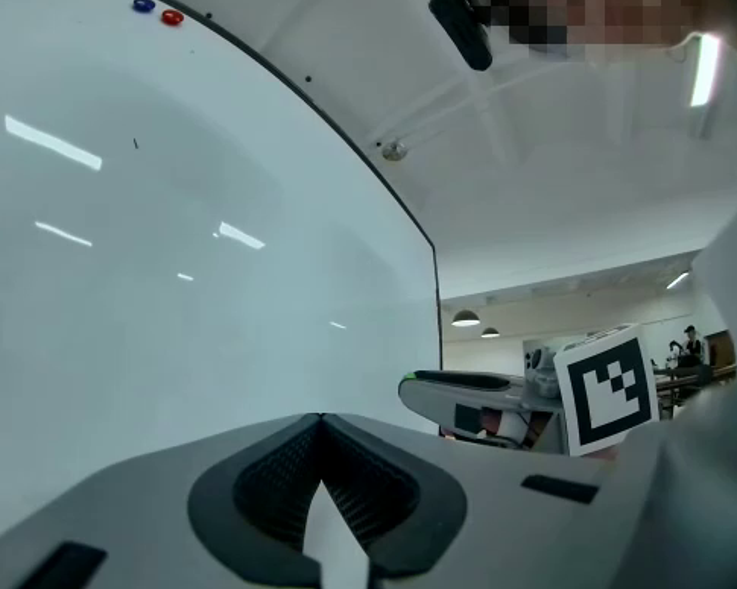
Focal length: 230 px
Operator: which is nearer, the spot at pixel (x=155, y=444) or the spot at pixel (x=511, y=120)
Robot: spot at pixel (x=155, y=444)
Operator: How much farther from the camera is the spot at pixel (x=389, y=128) than the spot at pixel (x=315, y=336)? I need it in cm.
Robot: 196
Operator: depth of the spot at pixel (x=528, y=190)
I need it in cm.
Robot: 267
Operator: please estimate depth for the spot at pixel (x=415, y=292)
I need it in cm.
Robot: 56
